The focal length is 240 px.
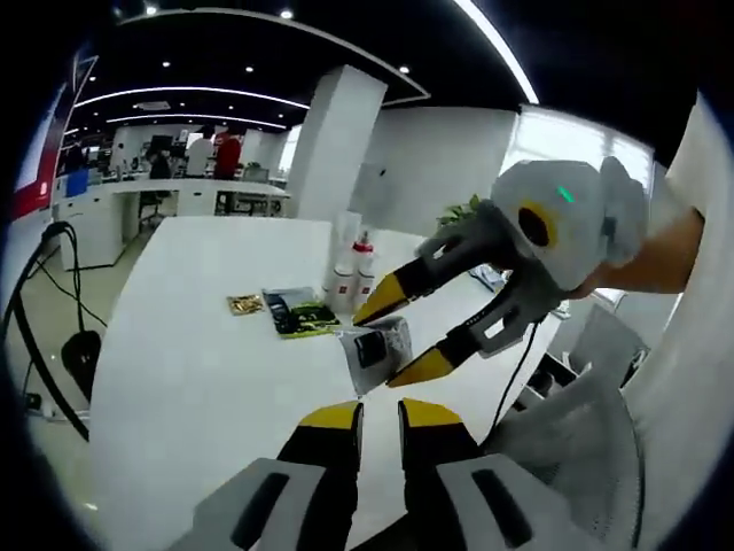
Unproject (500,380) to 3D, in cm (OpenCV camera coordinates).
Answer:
(23.2, 16.9, 39.6)

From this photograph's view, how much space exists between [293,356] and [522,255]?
0.309 meters

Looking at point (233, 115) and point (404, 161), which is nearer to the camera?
point (404, 161)

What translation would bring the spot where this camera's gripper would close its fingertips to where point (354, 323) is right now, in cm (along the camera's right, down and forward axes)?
(-1.5, -2.6, 5.6)

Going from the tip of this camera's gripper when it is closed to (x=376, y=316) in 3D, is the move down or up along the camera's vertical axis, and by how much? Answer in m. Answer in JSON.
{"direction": "up", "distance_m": 0.032}

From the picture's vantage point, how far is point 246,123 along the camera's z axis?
14.572 ft

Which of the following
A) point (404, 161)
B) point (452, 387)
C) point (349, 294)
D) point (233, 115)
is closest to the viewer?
point (452, 387)

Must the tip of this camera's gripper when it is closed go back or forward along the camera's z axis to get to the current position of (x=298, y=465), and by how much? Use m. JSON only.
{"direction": "back", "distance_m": 0.066}

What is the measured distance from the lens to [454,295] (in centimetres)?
76.8

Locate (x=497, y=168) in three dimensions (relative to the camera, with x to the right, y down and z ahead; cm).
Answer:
(132.9, -137.2, 222.5)

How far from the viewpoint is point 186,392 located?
0.198 meters

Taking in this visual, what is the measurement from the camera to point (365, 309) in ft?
0.581

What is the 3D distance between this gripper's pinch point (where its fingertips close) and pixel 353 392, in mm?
194

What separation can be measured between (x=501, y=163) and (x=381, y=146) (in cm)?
194.1

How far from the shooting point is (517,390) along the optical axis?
0.375 m

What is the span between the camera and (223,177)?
298.0 centimetres

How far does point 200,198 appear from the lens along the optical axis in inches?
64.35

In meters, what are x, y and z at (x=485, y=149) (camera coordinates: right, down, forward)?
(1.249, -1.640, 2.272)

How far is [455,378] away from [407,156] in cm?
333.3

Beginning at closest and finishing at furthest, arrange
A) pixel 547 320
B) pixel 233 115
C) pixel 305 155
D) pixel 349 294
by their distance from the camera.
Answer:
pixel 349 294
pixel 547 320
pixel 305 155
pixel 233 115

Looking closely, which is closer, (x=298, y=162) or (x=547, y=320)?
(x=547, y=320)

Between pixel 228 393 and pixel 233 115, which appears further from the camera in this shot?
pixel 233 115

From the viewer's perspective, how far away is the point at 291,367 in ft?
0.996

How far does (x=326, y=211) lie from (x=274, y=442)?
2914 mm

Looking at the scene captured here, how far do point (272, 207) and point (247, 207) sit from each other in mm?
552

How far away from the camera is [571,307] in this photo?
1.689 m

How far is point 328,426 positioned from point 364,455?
0.576 feet
